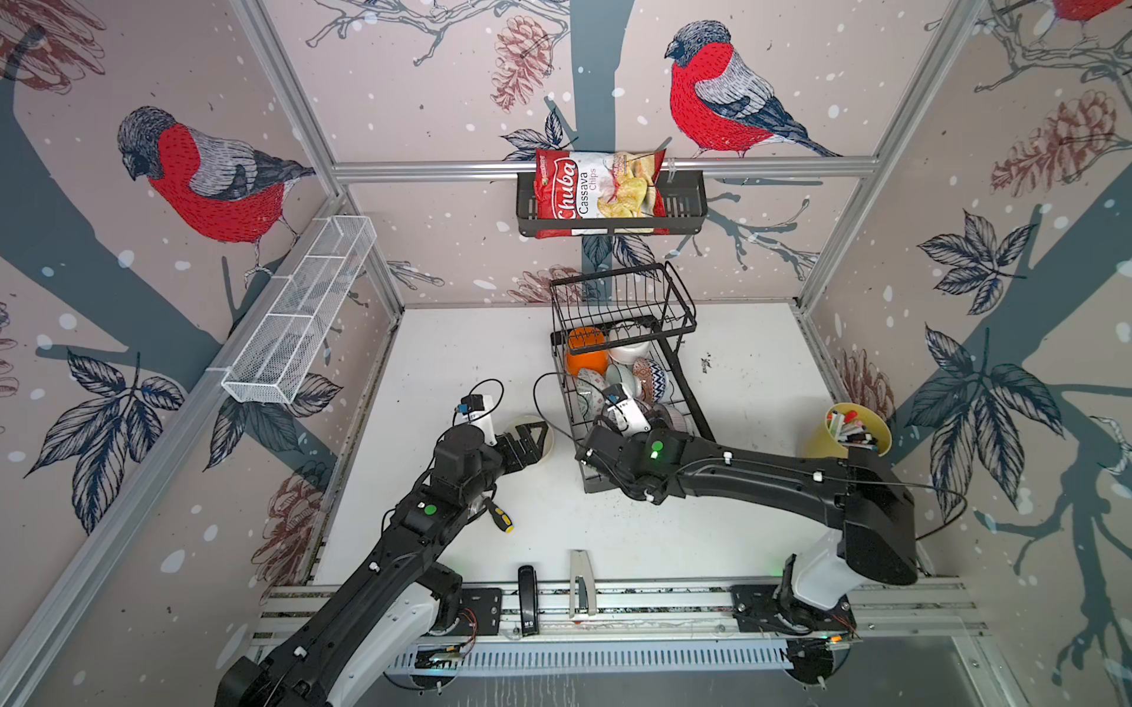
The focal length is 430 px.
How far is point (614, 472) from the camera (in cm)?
61.4
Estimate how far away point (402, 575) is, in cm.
51.5
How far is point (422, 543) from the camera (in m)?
0.542
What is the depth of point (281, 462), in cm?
81.3
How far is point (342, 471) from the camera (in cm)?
97.3
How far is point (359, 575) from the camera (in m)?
0.503
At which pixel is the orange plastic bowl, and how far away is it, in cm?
(586, 347), 81.7 cm
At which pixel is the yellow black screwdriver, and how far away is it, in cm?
(500, 518), 83.0 cm
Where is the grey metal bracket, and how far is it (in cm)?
(579, 563), 77.8 cm
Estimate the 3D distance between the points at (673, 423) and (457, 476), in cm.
44.3
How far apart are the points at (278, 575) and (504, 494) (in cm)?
43.0
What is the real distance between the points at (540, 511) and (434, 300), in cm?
70.3
